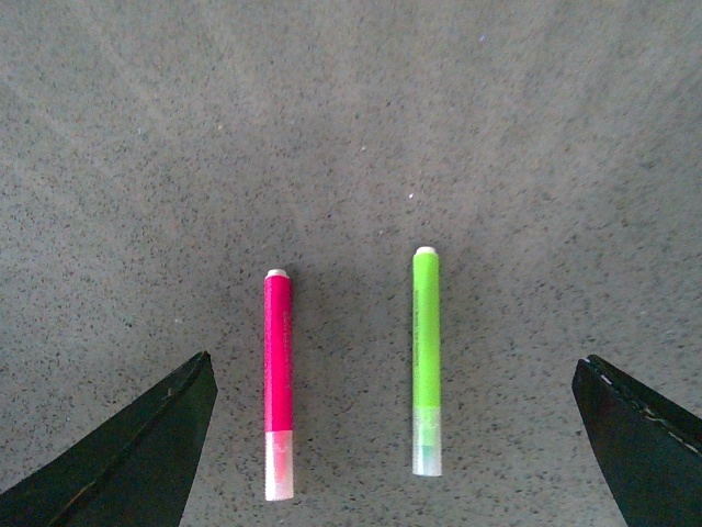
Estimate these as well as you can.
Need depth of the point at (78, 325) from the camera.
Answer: 0.287 m
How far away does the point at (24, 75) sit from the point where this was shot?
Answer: 0.373 m
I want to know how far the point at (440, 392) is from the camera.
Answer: 0.254 m
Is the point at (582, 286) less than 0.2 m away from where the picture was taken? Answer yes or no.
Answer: no
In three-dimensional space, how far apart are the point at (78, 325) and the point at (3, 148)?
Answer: 0.176 m
